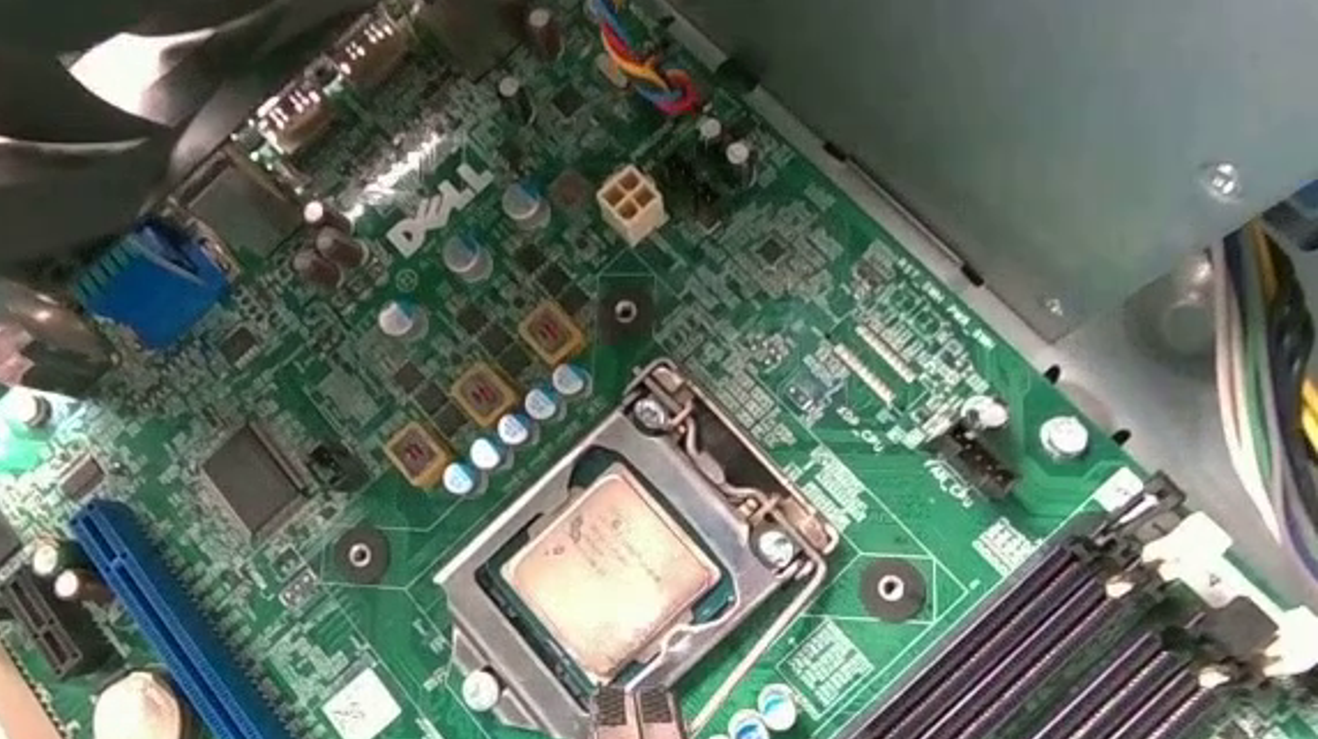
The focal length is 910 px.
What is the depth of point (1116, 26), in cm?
10.6
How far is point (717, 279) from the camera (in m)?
0.188
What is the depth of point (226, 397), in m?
0.201
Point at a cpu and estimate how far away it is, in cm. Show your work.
Position in the image: (609, 572)
Endpoints: (547, 627), (669, 516)
Size in pixels = √((669 - 547)² + (627 - 516)²) = 165 px
True size ≈ 3.2 cm
Depth = focal length × true size / size in pixels = 910 × 3.2 / 165 = 17.6 cm
